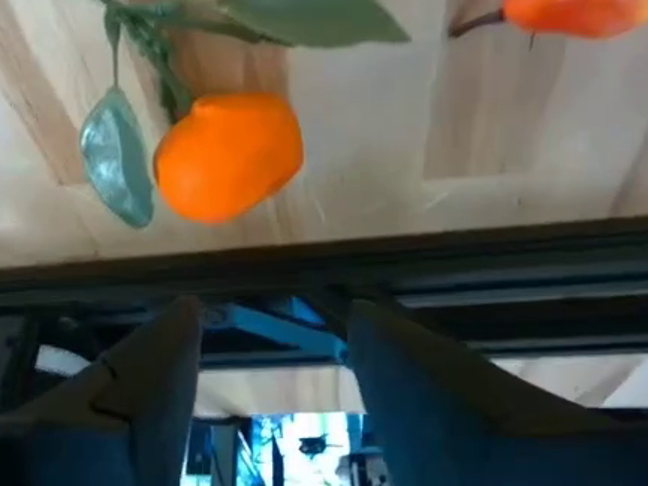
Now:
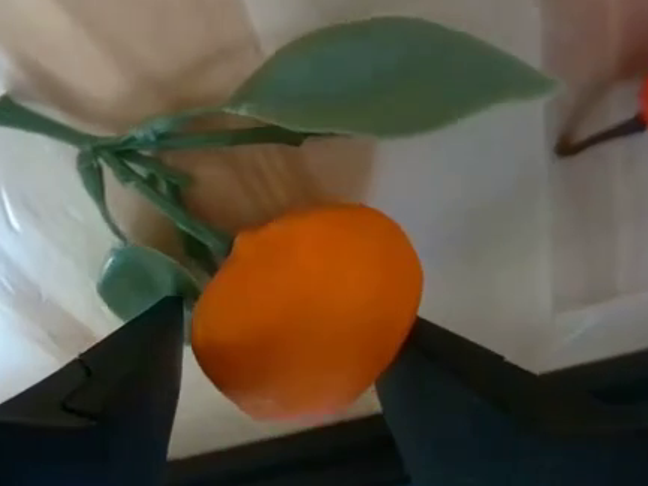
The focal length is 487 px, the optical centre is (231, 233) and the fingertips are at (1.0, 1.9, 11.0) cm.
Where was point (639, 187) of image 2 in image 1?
[497, 75]
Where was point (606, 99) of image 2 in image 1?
out of view
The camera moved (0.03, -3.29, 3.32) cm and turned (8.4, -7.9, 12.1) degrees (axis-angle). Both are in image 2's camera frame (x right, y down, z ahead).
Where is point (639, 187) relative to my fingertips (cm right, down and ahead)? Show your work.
In image 1: (497, 75)
Lens distortion: small
With the camera's turn undone = (497, 75) rotated by (-8.4, 7.9, -12.1) degrees = (542, 80)
Parallax in y = 80 - 187 = -107 px
Pixels from centre = 80 - 233 = -153 px
Depth = (focal length * move down - pixels from centre * move ahead) / parallax = (487 * (-3.29) - (-153) * 3.32) / (-107) = (-1602.23 - (-507.96)) / (-107) = -1094.27 / (-107) = 10.2 cm
Right of the camera: about 8.7 cm
Down from the camera: about -1.0 cm
From the fingertips = (right, down, depth) - fingertips = (8.7, -1.0, 10.2) - (1.0, 1.9, 11.0) = (7.7, -2.9, -0.8) cm
Between the fingers? no
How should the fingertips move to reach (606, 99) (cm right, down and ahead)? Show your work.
In image 1: out of view, so can't triangulate
Depth by eye: about 9.0 cm
Right of the camera = (x - centre x) * depth / focal length = (606 - 231) * 9.0 / 487 = 6.9 cm
Down from the camera = (y - centre y) * depth / focal length = (99 - 233) * 9.0 / 487 = -2.5 cm
From the fingertips = (right, down, depth) - fingertips = (6.9, -2.5, 9.0) - (1.0, 1.9, 11.0) = (5.9, -4.4, -2.0) cm
Between the fingers? no
